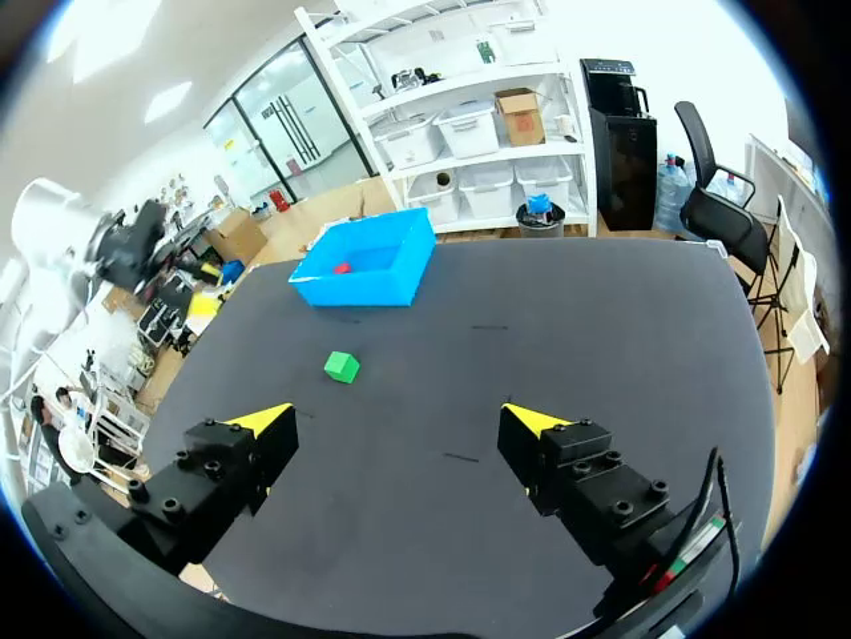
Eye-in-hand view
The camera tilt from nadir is 45 degrees.
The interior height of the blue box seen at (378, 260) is 70 millimeters.
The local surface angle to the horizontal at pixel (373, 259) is 2 degrees.
